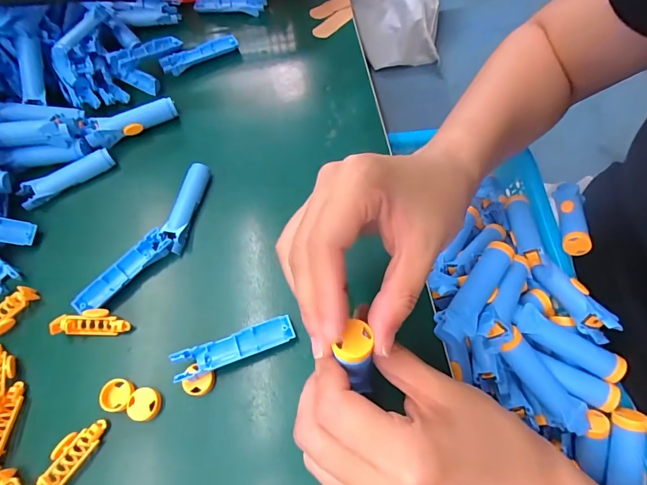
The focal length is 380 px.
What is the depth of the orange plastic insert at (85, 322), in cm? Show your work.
Opposite edges: (49, 324), (132, 324)
Physical size ≈ 5.6 cm
Size in the image = 132 - 49 = 83 px
Distance from the camera = focal length * physical size / size in the image = 380 * 5.6 / 83 = 25.6 cm
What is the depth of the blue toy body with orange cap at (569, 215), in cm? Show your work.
Opposite edges: (564, 183), (580, 256)
Physical size ≈ 6.4 cm
Size in the image = sqrt((580 - 564)^2 + (256 - 183)^2) = 75 px
Distance from the camera = focal length * physical size / size in the image = 380 * 6.4 / 75 = 32.4 cm
